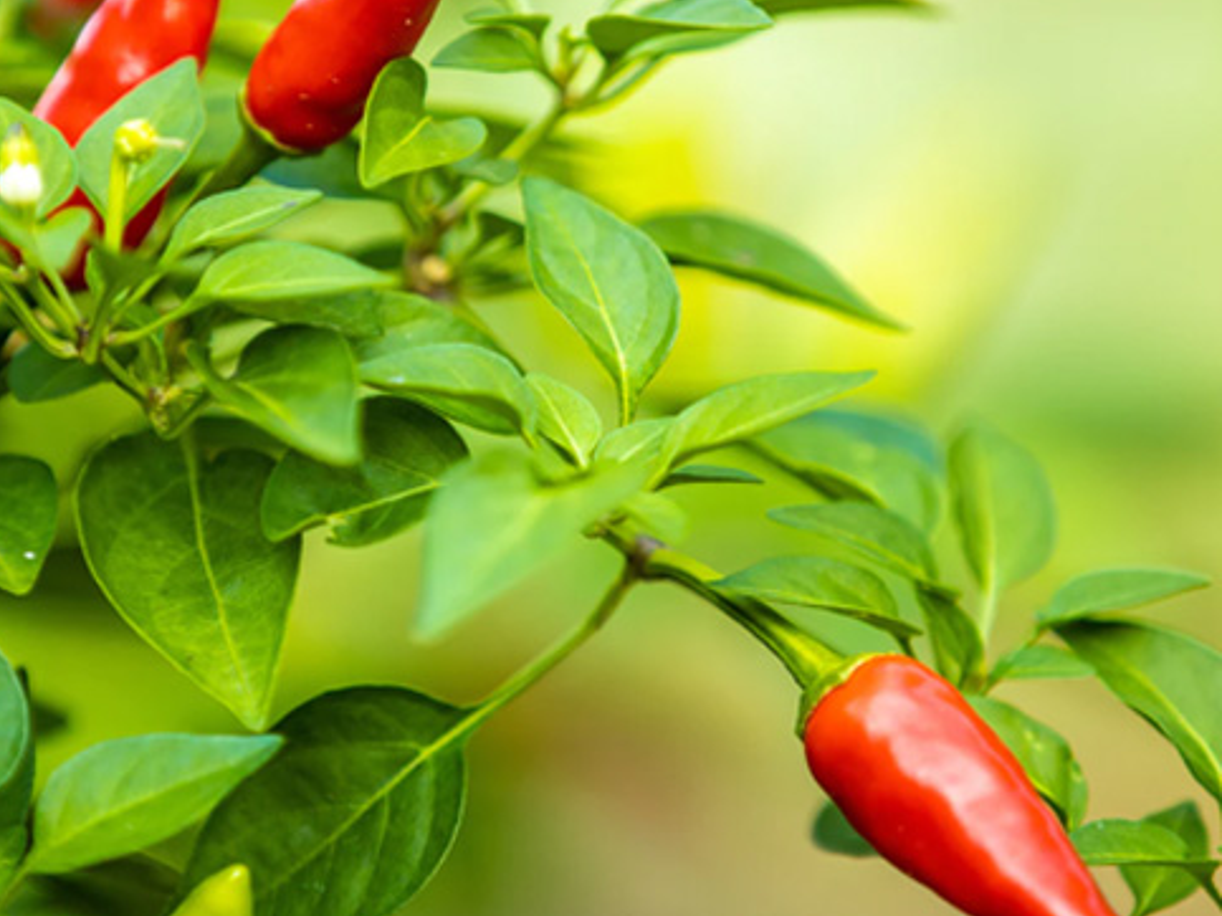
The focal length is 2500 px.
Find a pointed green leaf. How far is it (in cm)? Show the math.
Location: (191, 563)
Edge pixels: (120, 439), (271, 704)
Apparent size = √((271 - 120)² + (704 - 439)²) = 305 px
Actual size ≈ 3.3 cm
Depth = focal length · actual size / apparent size = 2500 · 3.3 / 305 = 27.0 cm
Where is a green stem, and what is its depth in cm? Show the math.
Location: (750, 618)
Edge pixels: (654, 552), (831, 671)
Apparent size = √((831 - 654)² + (671 - 552)²) = 213 px
Actual size ≈ 2.4 cm
Depth = focal length · actual size / apparent size = 2500 · 2.4 / 213 = 28.2 cm
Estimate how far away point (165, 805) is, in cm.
24.6
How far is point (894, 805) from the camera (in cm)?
26.3
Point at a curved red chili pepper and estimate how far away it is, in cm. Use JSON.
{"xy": [137, 41], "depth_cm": 29.6}
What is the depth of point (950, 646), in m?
0.294
